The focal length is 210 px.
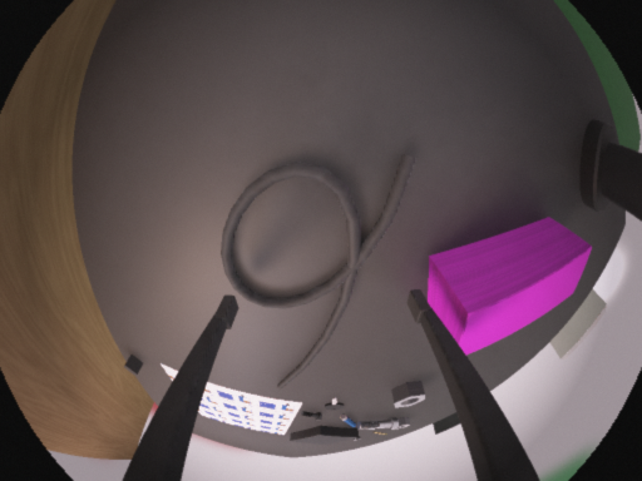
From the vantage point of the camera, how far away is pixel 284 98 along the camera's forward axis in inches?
3.16

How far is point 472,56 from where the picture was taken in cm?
6.2

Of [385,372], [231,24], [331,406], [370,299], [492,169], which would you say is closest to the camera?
[231,24]

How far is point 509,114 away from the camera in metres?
0.074

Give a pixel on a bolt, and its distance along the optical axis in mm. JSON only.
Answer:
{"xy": [389, 424], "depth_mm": 268}

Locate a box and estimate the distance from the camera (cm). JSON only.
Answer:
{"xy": [324, 432], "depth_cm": 28.6}

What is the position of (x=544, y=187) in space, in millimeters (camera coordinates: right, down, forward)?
(162, -39, 91)

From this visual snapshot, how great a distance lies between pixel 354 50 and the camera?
0.068 m

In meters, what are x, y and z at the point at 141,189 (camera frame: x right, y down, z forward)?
(-0.112, -0.032, 0.098)

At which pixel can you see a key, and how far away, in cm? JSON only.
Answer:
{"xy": [334, 405], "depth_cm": 22.5}

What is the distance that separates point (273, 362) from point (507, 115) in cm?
25.9

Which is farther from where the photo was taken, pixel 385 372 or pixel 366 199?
pixel 385 372

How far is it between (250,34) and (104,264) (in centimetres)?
22.0

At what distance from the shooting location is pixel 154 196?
10.1cm

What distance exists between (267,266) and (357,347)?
103mm

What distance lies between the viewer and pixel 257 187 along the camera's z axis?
93 millimetres

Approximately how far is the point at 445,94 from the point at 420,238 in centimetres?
8.0

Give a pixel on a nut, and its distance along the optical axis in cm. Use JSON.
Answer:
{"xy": [408, 392], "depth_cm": 18.9}

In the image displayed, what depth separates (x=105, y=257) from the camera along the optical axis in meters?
0.124

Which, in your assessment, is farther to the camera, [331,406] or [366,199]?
[331,406]

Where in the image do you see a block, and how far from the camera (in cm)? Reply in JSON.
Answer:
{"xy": [504, 281], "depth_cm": 7.9}

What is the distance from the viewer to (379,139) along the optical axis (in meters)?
0.089
